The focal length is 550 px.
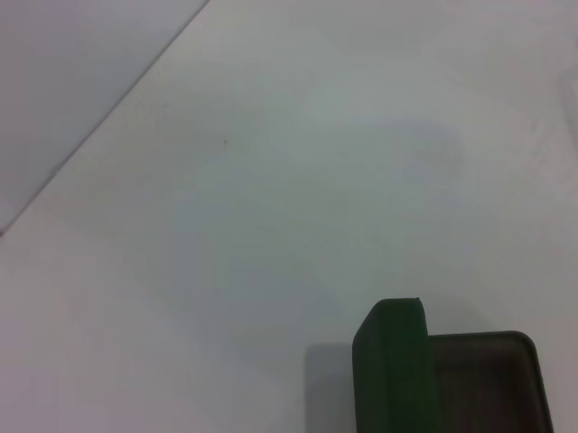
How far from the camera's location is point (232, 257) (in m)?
0.30

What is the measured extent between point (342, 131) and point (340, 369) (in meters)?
0.14

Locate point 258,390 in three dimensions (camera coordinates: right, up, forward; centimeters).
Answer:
(-1.2, -8.3, 26.8)

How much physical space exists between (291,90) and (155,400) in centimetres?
19.7

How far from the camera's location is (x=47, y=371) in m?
0.28

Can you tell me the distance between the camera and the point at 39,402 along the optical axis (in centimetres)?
27.7

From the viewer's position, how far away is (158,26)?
13.87 inches

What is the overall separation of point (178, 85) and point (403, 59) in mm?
144

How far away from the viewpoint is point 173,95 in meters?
0.35

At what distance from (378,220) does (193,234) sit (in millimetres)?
103

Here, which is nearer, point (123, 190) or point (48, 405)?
point (48, 405)

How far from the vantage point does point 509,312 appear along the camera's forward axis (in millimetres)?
272

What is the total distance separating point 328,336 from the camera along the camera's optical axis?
10.84 inches

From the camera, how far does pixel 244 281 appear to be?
0.29 m

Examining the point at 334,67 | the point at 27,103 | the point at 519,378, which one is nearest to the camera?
the point at 519,378

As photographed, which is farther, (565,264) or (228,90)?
(228,90)

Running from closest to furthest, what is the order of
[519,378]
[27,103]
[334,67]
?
1. [519,378]
2. [27,103]
3. [334,67]

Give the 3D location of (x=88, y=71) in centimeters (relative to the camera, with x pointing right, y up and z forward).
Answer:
(-11.3, 8.6, 32.2)

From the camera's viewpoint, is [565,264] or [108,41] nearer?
[565,264]

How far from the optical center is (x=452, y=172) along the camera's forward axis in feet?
1.01

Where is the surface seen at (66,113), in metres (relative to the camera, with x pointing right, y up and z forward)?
(-0.126, 0.062, 0.322)

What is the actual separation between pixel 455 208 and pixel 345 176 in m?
0.06

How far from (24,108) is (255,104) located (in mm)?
130
